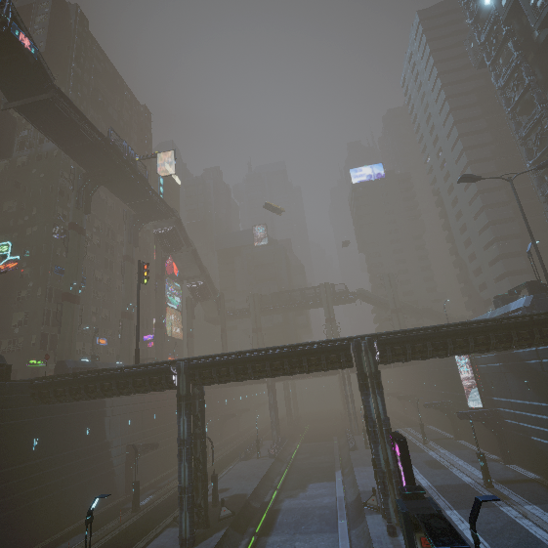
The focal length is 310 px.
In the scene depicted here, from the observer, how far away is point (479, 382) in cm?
3223

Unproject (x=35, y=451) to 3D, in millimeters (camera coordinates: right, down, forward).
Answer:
(-18917, 14187, 24382)

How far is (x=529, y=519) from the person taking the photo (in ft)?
59.8

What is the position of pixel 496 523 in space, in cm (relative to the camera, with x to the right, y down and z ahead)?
(1366, 1532, 1821)

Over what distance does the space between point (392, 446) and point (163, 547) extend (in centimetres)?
1669

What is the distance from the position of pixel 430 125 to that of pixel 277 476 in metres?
73.9

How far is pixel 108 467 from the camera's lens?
31.3 m

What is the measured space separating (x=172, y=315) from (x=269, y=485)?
47562 millimetres

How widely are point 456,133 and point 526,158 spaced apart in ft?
81.1

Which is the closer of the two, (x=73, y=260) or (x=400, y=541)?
(x=400, y=541)

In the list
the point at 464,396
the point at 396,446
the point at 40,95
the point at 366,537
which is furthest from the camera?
the point at 464,396

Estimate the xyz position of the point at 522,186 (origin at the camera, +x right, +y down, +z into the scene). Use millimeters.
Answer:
(43051, -15054, 54463)

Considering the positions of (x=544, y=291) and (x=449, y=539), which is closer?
(x=449, y=539)

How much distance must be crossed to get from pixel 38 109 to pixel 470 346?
43.8 m

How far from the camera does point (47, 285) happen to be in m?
40.1

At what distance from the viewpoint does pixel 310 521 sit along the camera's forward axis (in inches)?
942

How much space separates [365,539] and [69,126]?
45.5 meters

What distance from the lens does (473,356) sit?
3303 centimetres

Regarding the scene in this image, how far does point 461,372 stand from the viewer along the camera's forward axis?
3673 centimetres

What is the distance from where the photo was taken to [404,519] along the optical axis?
13521 mm

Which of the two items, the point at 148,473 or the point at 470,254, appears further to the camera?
the point at 470,254

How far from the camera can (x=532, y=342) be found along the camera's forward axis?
20.1 meters

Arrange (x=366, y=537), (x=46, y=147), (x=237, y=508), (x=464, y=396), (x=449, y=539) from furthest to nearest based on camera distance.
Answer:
(x=46, y=147)
(x=464, y=396)
(x=237, y=508)
(x=366, y=537)
(x=449, y=539)
